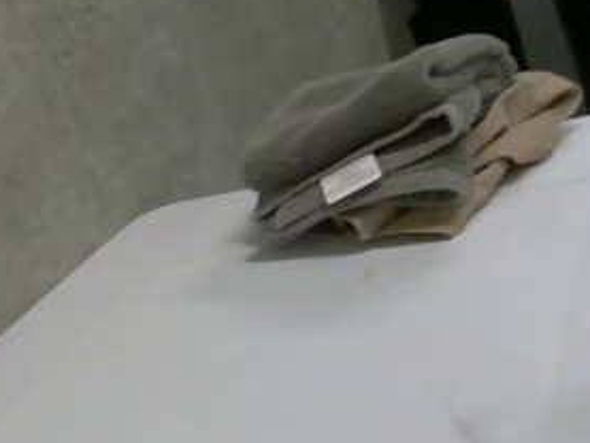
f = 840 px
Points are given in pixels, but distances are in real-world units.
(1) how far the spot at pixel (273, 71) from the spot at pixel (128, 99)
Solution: 36.6cm
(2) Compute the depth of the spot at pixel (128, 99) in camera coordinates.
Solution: 101.7cm
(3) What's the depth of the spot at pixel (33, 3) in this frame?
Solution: 89.4cm
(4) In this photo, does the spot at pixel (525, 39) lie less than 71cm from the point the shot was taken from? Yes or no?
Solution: No
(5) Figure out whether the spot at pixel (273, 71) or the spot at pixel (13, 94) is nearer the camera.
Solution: The spot at pixel (13, 94)
